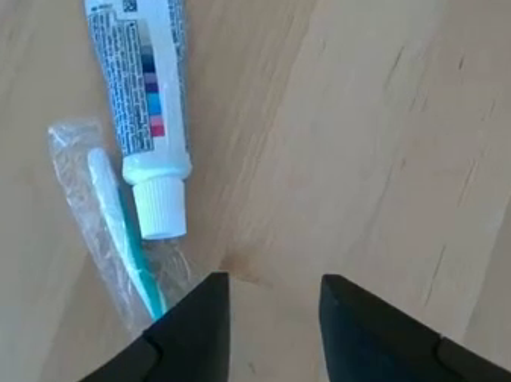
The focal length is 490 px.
Q1. Which border of the frame, right or left, lies nearest the white cap at (161,193)?
A1. Left.

Q2. Which half of the picture (left or right) would you mask so that the white cap at (161,193) stays visible?
A2. Right.

